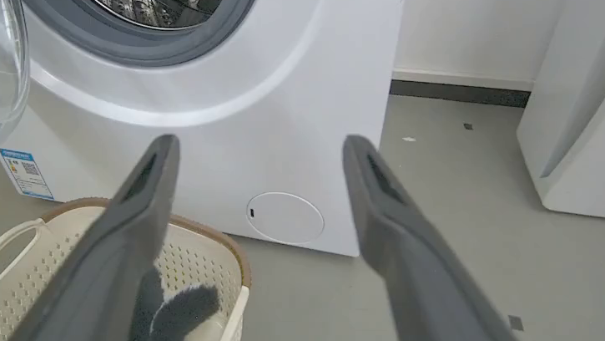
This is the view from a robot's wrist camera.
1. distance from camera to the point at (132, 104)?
The depth is 20.8 inches.
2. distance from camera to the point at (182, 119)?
The depth is 20.5 inches.
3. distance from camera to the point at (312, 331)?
The depth is 23.1 inches.
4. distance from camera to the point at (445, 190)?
The depth is 31.3 inches.
